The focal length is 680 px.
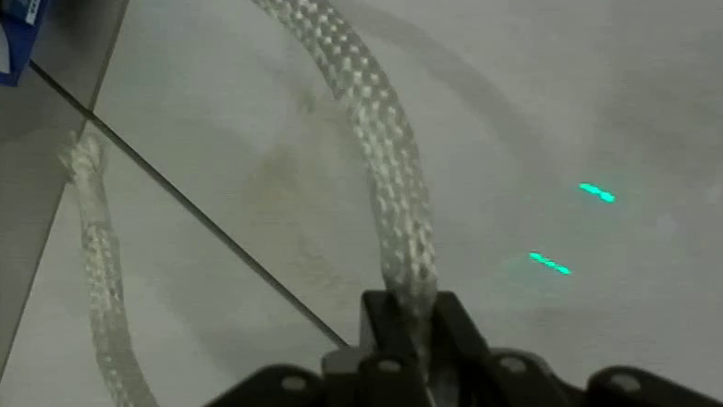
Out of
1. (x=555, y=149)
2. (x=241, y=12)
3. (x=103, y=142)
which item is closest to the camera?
(x=555, y=149)

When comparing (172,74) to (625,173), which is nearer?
(625,173)

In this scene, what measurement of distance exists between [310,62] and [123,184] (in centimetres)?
19.5

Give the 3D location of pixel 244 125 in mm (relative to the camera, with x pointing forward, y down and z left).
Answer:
(426, -49, 74)

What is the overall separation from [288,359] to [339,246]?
74 mm

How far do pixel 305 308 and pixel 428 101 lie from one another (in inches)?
5.17

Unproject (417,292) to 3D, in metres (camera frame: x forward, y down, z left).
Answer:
(0.161, 0.021, -0.013)

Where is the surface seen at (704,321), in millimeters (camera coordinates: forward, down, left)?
(266, 44, -127)

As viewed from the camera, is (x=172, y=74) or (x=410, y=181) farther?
(x=172, y=74)

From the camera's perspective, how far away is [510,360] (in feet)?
0.43

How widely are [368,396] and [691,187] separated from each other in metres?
0.20

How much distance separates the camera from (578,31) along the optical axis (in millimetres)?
308

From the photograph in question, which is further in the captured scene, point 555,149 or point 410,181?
point 555,149

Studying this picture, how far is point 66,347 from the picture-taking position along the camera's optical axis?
1.747ft

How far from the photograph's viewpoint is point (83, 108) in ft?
1.80

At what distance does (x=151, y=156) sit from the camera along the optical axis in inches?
18.97

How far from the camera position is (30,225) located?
1.927ft

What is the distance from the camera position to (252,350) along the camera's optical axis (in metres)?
0.40

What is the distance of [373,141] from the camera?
0.558 feet

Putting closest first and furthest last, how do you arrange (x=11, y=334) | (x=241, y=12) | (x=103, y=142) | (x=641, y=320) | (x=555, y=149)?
(x=641, y=320), (x=555, y=149), (x=241, y=12), (x=103, y=142), (x=11, y=334)

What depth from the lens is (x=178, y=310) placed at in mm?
447

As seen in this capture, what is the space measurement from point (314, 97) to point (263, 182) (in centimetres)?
6.1

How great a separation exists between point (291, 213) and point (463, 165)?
11.0 centimetres
